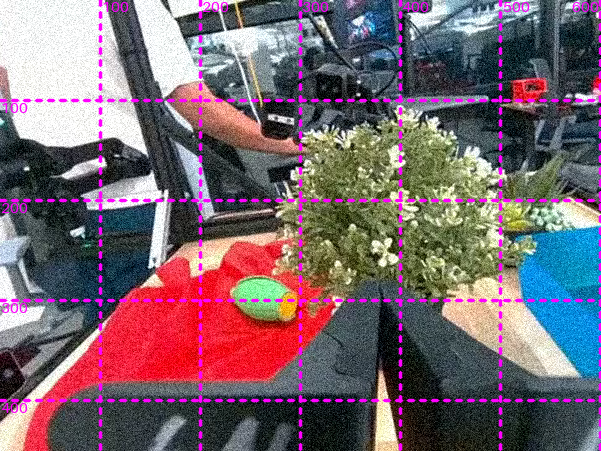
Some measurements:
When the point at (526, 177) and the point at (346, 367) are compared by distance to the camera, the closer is the point at (346, 367).
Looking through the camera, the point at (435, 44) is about 3.12 metres away.
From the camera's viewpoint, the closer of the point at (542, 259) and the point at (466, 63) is the point at (542, 259).
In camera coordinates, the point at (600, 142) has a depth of 3.09 metres.
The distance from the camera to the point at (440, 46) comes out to 3.12 metres.
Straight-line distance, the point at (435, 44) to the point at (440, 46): 0.04 metres.
